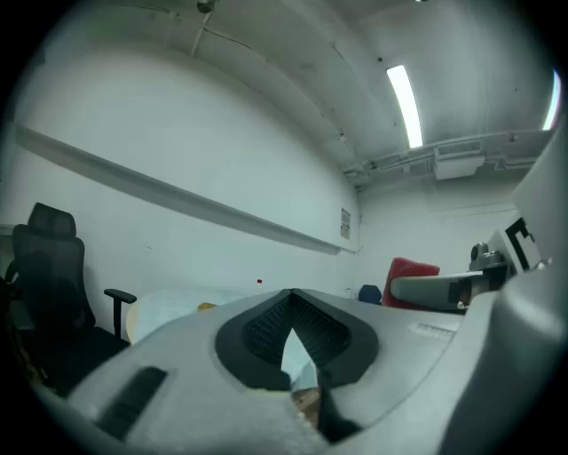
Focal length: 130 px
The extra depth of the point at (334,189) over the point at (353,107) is 0.88 meters.
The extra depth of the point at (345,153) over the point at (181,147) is 1.26 meters.
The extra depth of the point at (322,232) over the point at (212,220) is 0.80 meters.
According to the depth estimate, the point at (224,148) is 1.09 meters from the camera.
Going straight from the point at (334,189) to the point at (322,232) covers 0.89 meters.
